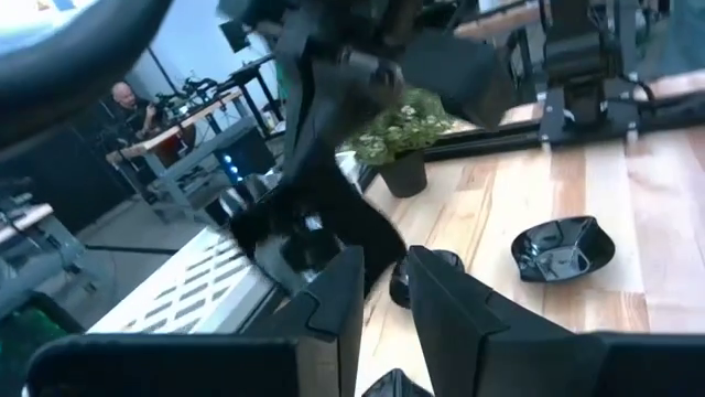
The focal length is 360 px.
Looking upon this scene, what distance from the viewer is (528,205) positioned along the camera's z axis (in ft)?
1.493

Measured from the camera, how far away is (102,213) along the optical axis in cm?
385.0

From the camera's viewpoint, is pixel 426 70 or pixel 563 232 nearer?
pixel 426 70

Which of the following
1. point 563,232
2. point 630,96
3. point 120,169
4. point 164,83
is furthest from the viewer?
point 164,83

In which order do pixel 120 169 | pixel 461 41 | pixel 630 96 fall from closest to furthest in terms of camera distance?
pixel 461 41, pixel 630 96, pixel 120 169

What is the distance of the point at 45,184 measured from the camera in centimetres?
347.2

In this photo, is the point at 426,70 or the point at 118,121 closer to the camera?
the point at 426,70

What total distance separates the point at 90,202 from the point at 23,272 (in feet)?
6.012

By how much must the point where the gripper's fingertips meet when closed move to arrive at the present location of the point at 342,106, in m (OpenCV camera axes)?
(-0.018, -0.076, 0.102)

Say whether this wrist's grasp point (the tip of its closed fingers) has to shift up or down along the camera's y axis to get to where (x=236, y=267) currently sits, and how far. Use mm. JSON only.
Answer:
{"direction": "down", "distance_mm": 38}

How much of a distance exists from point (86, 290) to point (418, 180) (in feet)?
10.178

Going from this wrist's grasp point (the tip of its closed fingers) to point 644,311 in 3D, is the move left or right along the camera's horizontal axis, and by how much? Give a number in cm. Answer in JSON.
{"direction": "right", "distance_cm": 22.8}

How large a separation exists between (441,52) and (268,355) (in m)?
0.169

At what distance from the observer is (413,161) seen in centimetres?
54.8

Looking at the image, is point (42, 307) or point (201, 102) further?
point (201, 102)

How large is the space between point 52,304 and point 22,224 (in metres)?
0.528

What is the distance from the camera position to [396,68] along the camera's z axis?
0.185m

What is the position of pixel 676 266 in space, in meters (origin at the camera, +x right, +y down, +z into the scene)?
(0.283, 0.056, 0.310)

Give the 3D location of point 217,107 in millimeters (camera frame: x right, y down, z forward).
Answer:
(-1285, -887, 3329)

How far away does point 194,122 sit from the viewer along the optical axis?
321.0 cm

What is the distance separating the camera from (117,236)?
370.6 centimetres

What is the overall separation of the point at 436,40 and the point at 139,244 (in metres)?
3.703

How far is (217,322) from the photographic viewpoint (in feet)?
0.866

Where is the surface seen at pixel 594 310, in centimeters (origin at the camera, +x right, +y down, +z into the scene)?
(20.8, 9.4, 30.7)

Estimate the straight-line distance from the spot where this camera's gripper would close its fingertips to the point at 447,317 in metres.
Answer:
0.038

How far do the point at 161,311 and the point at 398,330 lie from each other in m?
0.226

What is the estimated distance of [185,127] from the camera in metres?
3.158
